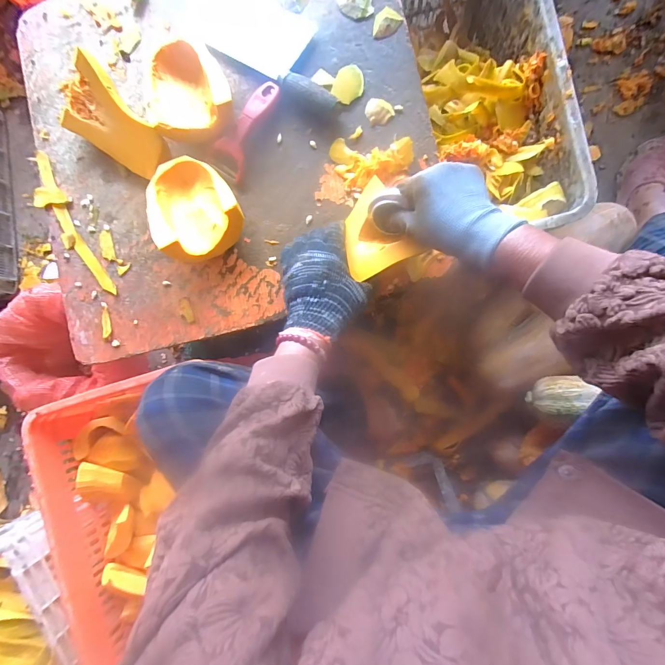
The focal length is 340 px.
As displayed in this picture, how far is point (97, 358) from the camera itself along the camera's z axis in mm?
525

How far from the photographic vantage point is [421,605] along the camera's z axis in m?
0.217

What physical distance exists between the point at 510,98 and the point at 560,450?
1.616 ft

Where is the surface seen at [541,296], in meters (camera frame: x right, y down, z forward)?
(0.183, -0.032, 0.302)

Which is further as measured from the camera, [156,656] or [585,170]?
[585,170]

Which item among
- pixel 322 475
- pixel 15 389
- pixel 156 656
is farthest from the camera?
pixel 15 389

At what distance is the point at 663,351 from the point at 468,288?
1.466ft

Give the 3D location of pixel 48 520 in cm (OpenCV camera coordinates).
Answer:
(-44.6, 29.6, 54.2)

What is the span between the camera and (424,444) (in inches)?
27.38

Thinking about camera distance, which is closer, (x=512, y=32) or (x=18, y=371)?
(x=512, y=32)

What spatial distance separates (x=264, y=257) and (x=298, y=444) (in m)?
0.274

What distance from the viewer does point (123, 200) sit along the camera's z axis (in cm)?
51.9

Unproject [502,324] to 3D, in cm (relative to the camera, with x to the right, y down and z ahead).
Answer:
(31.6, -1.6, 64.0)

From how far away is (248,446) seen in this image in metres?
0.285

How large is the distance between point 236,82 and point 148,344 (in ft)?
1.310

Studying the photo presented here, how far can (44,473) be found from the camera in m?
0.548

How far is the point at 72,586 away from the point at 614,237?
1056mm

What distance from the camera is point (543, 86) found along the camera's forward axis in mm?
498

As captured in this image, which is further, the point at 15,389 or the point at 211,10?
the point at 15,389

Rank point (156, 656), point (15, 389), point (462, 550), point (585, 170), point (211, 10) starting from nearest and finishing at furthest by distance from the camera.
point (156, 656)
point (462, 550)
point (585, 170)
point (211, 10)
point (15, 389)

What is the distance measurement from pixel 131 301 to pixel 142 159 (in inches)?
8.02

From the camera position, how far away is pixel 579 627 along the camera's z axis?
0.465ft

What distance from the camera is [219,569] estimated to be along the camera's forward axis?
219 millimetres
